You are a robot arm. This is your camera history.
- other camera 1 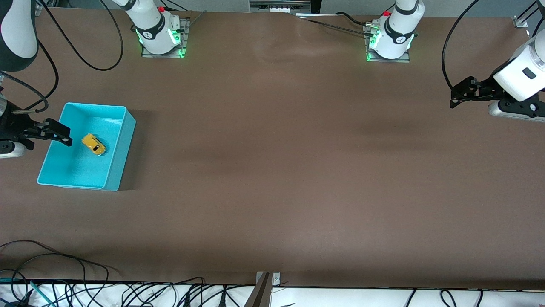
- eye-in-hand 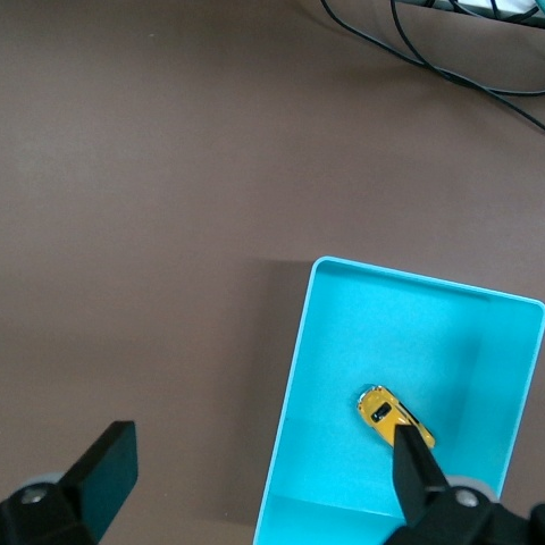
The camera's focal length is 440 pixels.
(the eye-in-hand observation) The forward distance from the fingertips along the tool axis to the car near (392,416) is 30.9 cm.
